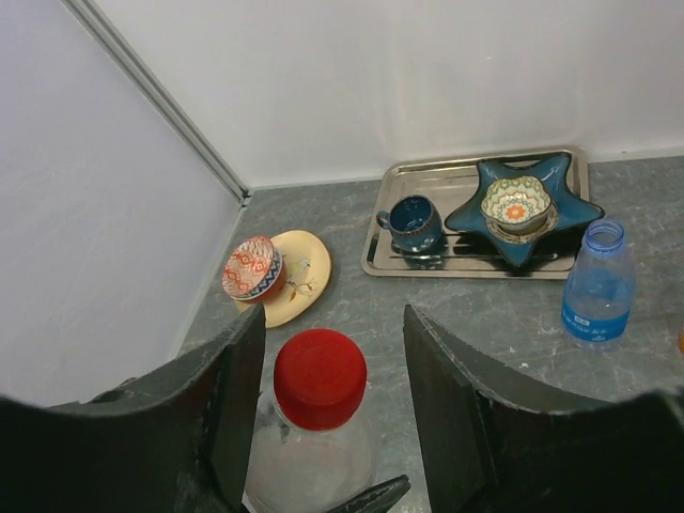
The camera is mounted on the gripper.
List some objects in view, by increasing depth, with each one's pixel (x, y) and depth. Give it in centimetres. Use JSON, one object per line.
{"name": "clear plastic bottle", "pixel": [315, 445], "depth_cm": 18.2}
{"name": "clear plastic bottle", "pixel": [600, 289], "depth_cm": 40.6}
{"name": "teal star-shaped plate", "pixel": [569, 211], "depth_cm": 59.9}
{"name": "small floral bowl", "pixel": [521, 205], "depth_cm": 63.0}
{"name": "dark blue mug", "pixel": [414, 223], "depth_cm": 70.4}
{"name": "silver metal tray", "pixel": [449, 183], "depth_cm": 75.7}
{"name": "small floral bowl", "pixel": [255, 269], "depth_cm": 76.0}
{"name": "yellow plate", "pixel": [308, 261], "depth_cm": 77.4}

